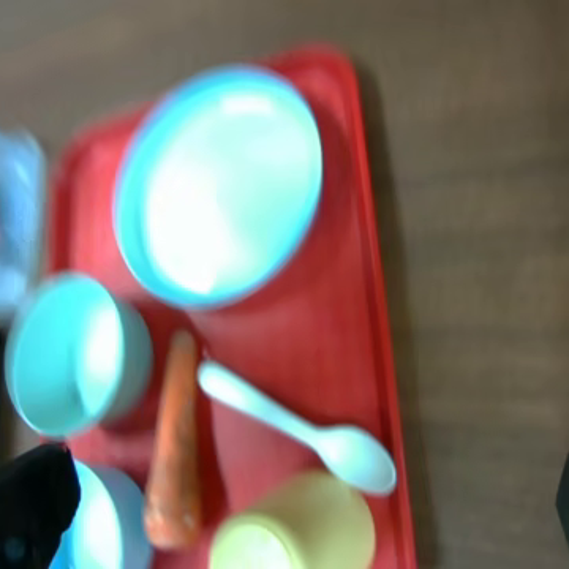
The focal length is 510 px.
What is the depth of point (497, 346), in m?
0.304
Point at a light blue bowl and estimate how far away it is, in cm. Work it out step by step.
Location: (217, 196)
Edges: (133, 273), (304, 102)
Size in the image = sqrt((304 - 133)**2 + (273 - 102)**2) = 242 px
True size ~ 18.6 cm
Distance from the camera = focal length * true size / size in the image = 510 * 18.6 / 242 = 39.2 cm
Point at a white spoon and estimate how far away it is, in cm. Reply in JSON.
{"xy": [351, 451], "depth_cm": 31.2}
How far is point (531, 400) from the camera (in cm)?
29.1
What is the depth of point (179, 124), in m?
0.426
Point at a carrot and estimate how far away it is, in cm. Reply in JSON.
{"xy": [171, 516], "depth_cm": 32.8}
